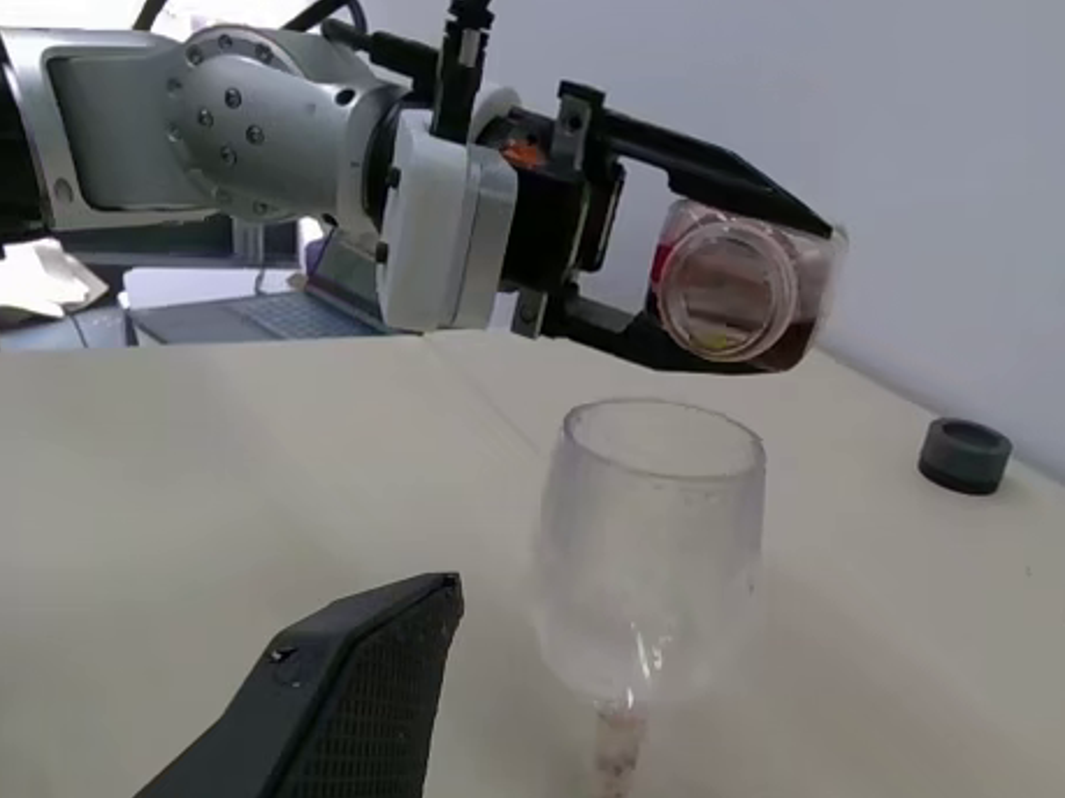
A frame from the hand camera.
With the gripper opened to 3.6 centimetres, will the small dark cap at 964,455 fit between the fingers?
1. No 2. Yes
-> 1.
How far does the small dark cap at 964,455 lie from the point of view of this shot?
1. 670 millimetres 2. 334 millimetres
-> 1.
